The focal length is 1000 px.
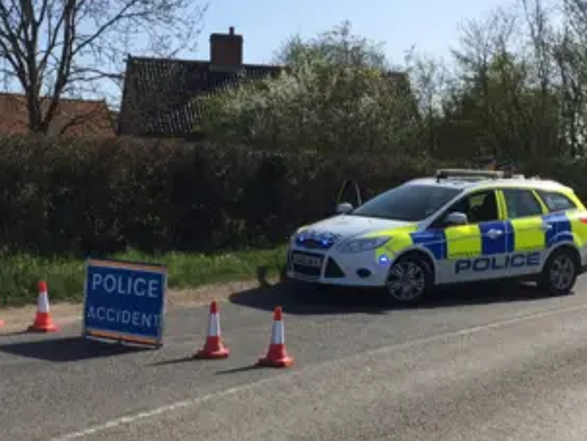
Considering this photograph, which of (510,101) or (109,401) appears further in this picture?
(510,101)

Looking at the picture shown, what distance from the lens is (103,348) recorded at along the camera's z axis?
9963mm

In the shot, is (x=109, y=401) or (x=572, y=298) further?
(x=572, y=298)

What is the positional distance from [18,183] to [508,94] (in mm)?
22045

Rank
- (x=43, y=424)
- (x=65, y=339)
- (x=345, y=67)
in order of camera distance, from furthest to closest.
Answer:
(x=345, y=67) → (x=65, y=339) → (x=43, y=424)

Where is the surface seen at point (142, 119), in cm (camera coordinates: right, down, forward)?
(-428, -285, 2868)

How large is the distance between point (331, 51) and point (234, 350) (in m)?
25.1

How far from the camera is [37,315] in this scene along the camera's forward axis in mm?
11000

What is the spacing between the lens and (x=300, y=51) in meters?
36.5

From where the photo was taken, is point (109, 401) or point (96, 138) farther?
point (96, 138)

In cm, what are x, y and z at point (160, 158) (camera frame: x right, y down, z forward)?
(-214, -99, 1620)

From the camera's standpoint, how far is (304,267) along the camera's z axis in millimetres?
13313

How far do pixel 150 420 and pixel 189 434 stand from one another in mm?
443

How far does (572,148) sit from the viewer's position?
34774mm

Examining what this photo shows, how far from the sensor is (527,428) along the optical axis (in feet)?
24.1

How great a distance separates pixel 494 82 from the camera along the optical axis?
1313 inches

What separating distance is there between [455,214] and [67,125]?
14.7 meters

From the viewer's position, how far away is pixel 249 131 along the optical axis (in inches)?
1140

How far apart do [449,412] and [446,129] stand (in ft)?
89.0

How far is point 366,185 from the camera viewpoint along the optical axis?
66.2 feet

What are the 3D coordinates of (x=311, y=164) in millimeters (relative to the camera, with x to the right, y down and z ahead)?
(344, -1045, 18874)

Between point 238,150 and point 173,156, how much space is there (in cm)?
148

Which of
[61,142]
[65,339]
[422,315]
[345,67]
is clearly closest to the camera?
[65,339]
